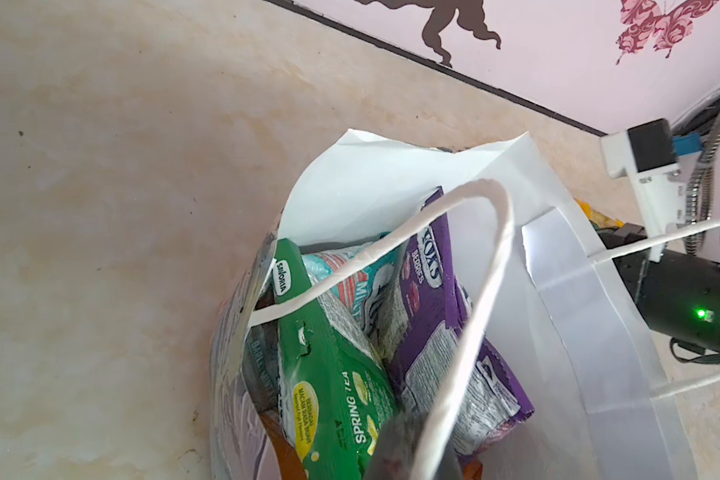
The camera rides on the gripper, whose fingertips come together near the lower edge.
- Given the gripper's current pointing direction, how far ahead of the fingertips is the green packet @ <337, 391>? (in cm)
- That'd be 8.6 centimetres.
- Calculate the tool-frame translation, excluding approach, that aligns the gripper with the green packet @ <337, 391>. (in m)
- It's 0.031 metres to the left and 0.083 metres down.
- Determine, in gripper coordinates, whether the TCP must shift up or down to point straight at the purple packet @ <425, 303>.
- You'd move down.
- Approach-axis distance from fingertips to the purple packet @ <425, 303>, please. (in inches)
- That'd be 6.4 inches.
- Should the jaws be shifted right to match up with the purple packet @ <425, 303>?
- Yes
